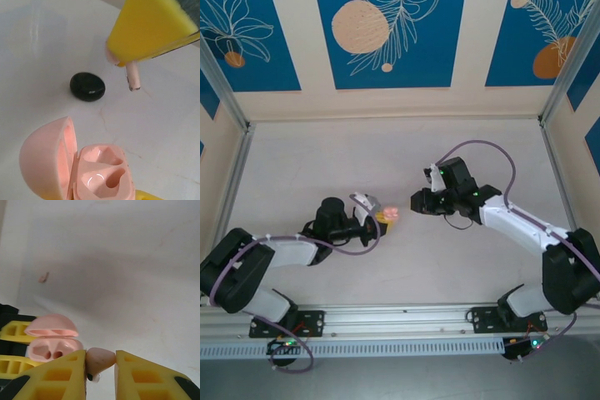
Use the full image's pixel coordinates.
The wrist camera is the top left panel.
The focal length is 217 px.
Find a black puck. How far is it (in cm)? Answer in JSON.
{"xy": [87, 86], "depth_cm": 28.4}
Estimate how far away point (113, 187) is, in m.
0.082
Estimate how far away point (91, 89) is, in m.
0.282
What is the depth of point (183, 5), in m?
0.086
